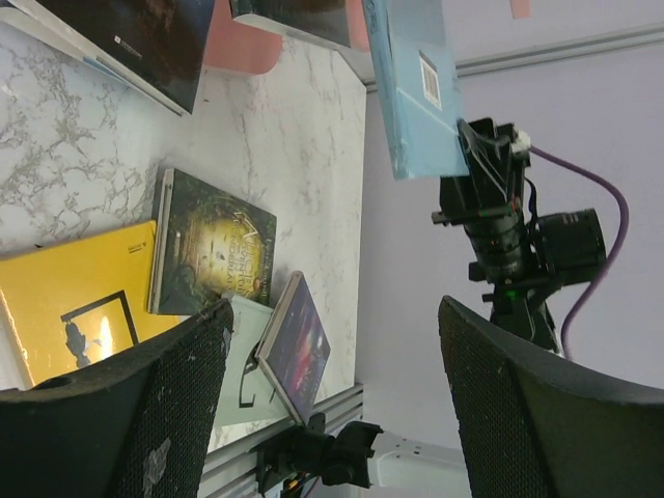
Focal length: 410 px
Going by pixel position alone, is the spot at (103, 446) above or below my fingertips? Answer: below
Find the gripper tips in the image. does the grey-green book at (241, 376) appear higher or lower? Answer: lower
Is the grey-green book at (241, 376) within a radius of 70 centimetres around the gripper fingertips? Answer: yes
